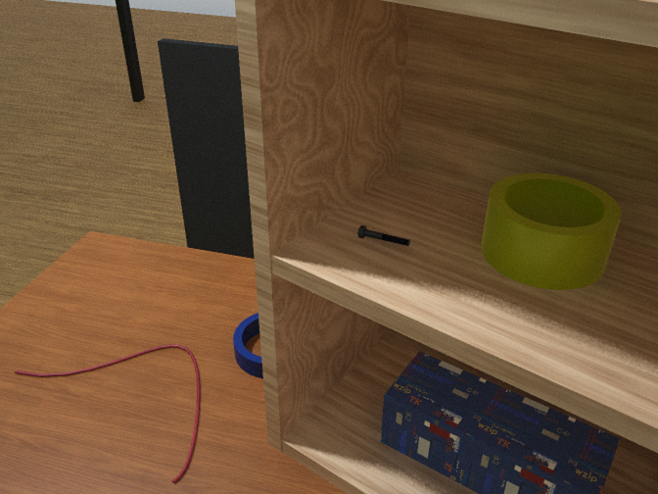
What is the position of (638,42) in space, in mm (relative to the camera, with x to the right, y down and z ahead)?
(136, -89, 264)

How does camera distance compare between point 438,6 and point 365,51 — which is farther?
point 365,51

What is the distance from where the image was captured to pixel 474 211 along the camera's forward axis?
550mm

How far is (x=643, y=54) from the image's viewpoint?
0.44 m

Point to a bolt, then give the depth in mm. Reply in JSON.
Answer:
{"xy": [381, 236], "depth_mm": 502}

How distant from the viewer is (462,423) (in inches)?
21.31

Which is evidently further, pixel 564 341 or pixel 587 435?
pixel 587 435

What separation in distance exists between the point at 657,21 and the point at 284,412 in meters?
0.46

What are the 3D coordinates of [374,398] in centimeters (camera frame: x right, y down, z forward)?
(4.9, 16.2, 65.7)

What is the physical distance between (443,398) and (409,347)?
159 millimetres

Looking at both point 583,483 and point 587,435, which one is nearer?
point 583,483

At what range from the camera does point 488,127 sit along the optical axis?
0.54 m

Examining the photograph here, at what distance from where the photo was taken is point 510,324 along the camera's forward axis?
16.50 inches

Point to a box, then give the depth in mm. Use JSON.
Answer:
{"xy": [491, 434], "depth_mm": 531}

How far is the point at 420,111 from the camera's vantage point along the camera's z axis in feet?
1.89

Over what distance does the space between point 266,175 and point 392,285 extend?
0.12 m

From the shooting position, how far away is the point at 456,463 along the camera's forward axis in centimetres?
55.7

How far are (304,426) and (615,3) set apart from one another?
487 mm

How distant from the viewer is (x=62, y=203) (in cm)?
252.2
